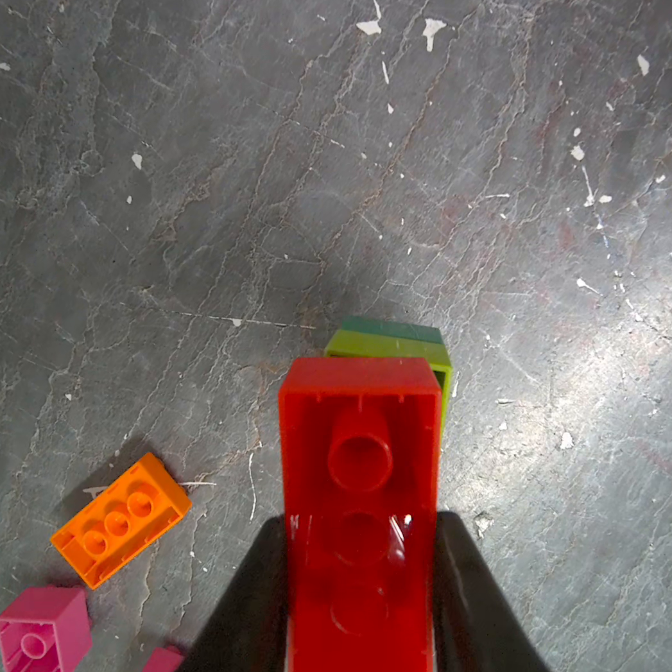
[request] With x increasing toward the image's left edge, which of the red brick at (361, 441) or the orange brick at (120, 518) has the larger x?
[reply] the orange brick
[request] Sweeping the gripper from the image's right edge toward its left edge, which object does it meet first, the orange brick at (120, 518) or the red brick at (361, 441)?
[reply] the red brick
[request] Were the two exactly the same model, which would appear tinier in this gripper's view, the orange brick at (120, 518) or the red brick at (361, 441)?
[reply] the orange brick
